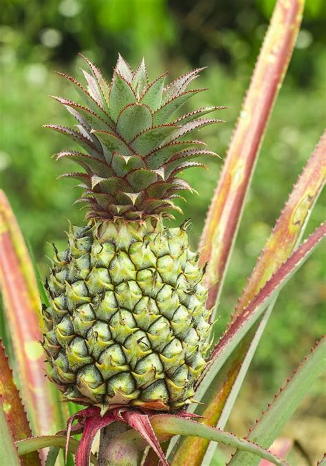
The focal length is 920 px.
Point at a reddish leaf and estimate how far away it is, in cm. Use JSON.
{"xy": [145, 431], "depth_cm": 68.7}
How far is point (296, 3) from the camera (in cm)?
91.6
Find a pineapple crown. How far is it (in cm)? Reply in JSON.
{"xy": [133, 140], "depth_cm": 71.2}
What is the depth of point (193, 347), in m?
0.713
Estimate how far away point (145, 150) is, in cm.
71.7
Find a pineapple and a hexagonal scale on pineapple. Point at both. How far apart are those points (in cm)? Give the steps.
Pineapple: at (128, 248), depth: about 70.9 cm
Hexagonal scale on pineapple: at (111, 361), depth: about 69.2 cm
Difference across the image: about 8.5 cm
Depth difference = 70.9 - 69.2 = 1.7 cm
Straight-line distance = sqrt(difference across the image^2 + depth difference^2) = sqrt(8.5^2 + 1.7^2) = 8.7 cm
